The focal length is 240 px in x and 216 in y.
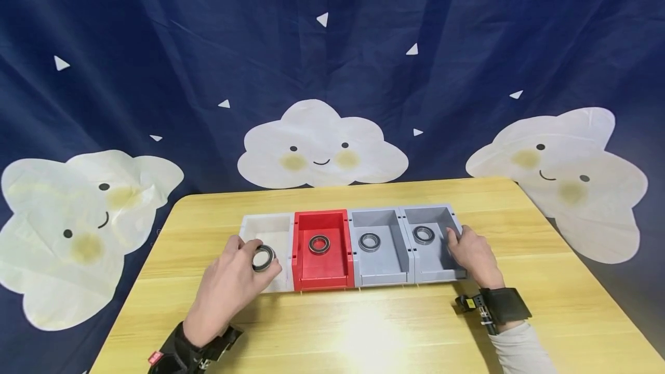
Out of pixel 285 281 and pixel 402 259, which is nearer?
pixel 285 281

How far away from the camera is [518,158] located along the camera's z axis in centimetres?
65.6

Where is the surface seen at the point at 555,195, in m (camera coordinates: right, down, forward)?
(0.543, 0.024, 0.597)

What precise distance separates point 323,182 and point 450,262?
0.396 m

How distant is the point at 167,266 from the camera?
0.583 m

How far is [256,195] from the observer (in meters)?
0.722

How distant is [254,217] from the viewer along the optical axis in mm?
574

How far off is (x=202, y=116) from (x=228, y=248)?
13.59 inches

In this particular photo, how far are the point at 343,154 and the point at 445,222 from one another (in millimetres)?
315

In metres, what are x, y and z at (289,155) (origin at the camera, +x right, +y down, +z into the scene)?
(-0.117, -0.092, 0.637)

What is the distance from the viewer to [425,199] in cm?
68.1

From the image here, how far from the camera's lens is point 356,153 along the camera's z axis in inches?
25.63

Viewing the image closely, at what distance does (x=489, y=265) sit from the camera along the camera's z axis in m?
0.436

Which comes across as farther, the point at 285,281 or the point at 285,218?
the point at 285,218

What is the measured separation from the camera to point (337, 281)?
19.54 inches

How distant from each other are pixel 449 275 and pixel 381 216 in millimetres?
194

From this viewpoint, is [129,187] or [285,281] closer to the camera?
[285,281]

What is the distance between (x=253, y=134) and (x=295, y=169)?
15.3cm

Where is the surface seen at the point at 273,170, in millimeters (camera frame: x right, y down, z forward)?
(-168, -50, 678)

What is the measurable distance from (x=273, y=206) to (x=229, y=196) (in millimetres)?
145

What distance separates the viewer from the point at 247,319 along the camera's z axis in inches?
19.15
